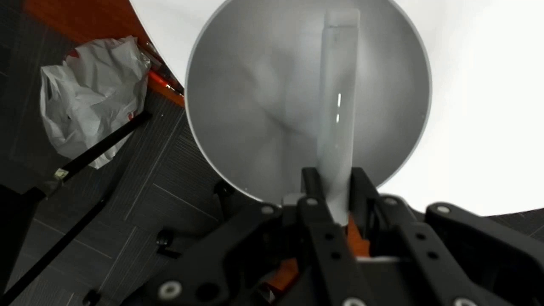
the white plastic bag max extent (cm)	34.8
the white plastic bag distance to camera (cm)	83.9
